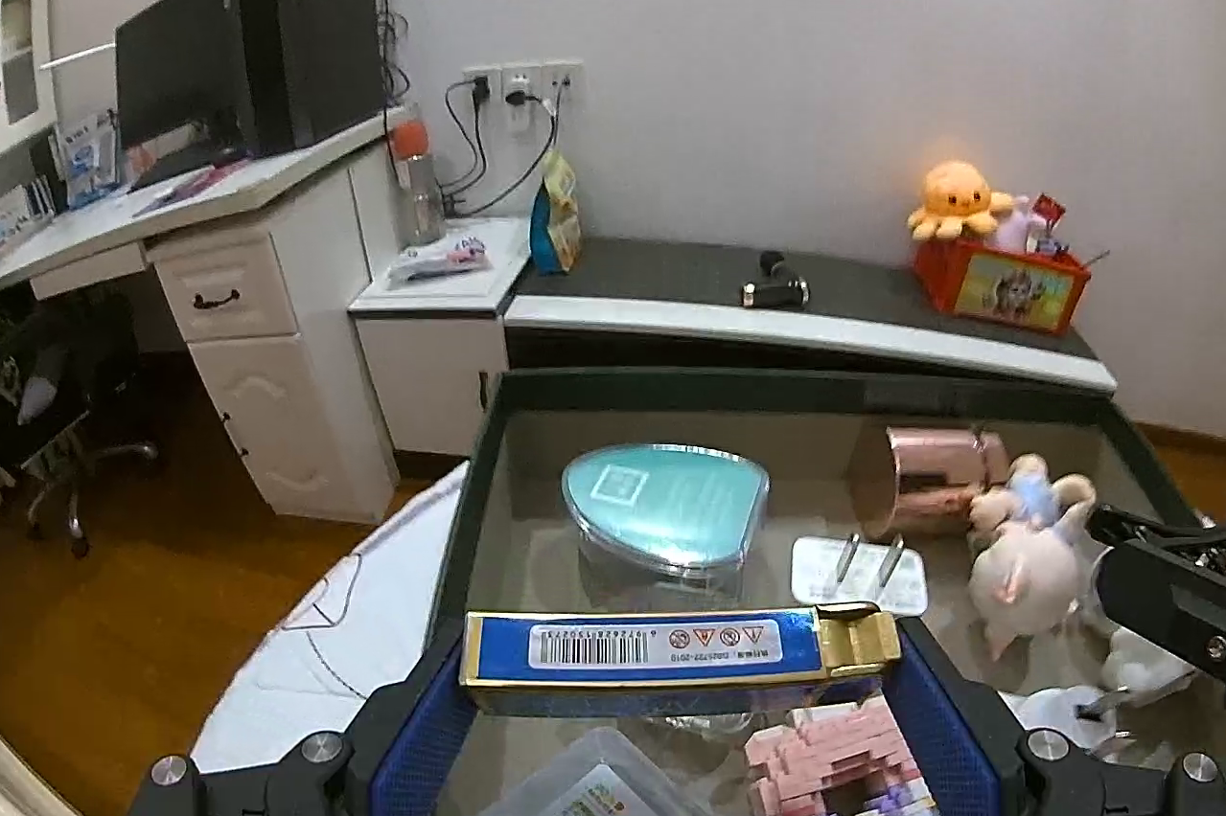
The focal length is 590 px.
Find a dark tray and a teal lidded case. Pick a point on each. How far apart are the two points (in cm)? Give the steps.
Dark tray: at (692, 390), depth ≈ 21.9 cm
Teal lidded case: at (663, 496), depth ≈ 19.6 cm
Offset in the image plane ≈ 4.0 cm
Depth offset = 21.9 − 19.6 = 2.3 cm
Distance = √(offset in the image plane² + depth offset²) = √(4.0² + 2.3²) = 4.6 cm
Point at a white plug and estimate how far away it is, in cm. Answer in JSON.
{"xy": [860, 574], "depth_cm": 15.8}
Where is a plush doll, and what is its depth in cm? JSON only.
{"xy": [1027, 563], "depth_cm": 16.9}
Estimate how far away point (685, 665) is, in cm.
9.7
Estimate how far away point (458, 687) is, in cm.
9.5
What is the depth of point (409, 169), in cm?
97.6
